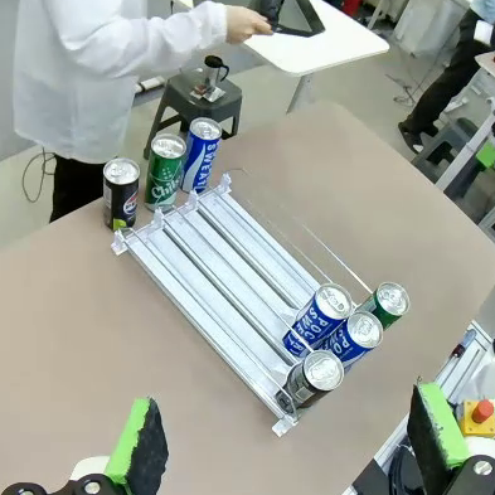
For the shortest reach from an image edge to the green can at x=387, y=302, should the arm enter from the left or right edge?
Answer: right
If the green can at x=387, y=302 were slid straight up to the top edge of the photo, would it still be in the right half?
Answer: yes
